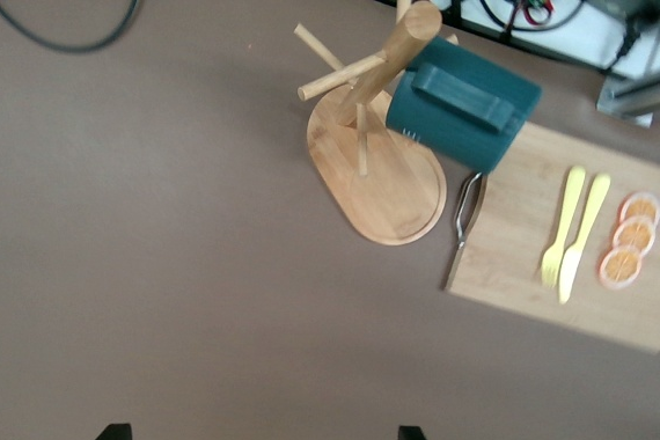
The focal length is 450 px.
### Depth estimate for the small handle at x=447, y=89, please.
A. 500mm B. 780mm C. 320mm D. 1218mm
C. 320mm

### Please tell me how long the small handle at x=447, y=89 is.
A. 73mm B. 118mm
A. 73mm

